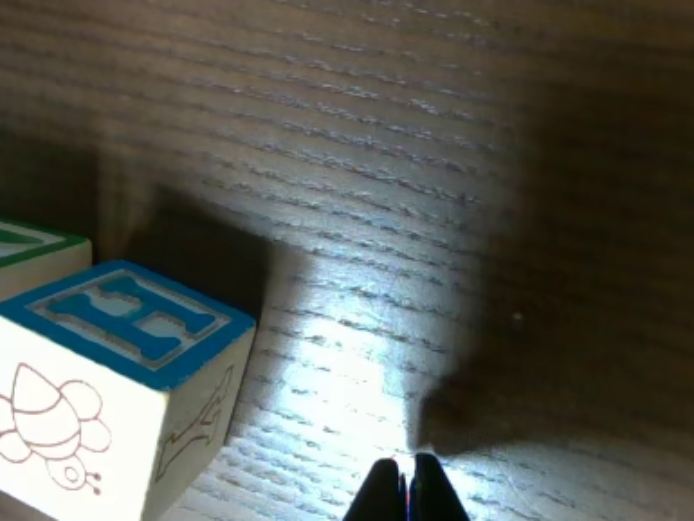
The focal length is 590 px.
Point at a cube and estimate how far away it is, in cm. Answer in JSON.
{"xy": [116, 352], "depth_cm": 8.3}
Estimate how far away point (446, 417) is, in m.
0.100
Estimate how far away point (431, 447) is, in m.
0.103
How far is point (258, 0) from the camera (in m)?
0.088
